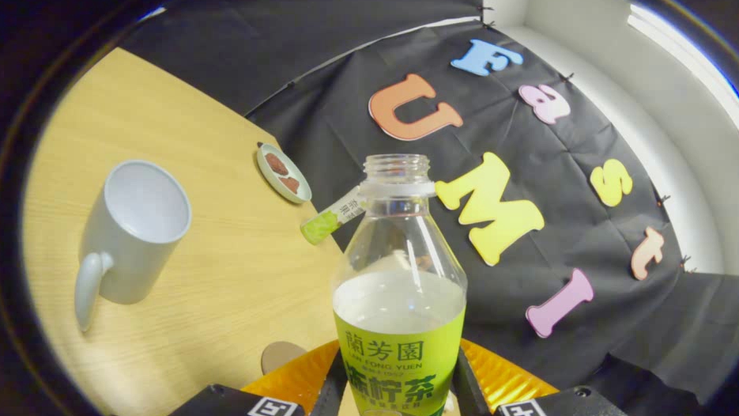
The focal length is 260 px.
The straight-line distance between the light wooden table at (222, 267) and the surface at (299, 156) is 653 mm.
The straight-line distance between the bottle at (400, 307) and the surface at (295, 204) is 681 mm.
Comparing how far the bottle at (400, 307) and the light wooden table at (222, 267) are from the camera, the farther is the light wooden table.
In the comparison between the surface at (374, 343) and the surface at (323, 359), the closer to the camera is the surface at (374, 343).
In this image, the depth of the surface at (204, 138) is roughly 466 mm.
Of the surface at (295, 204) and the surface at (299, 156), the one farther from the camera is the surface at (299, 156).
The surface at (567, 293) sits 612 mm from the camera.
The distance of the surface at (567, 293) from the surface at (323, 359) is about 882 mm.
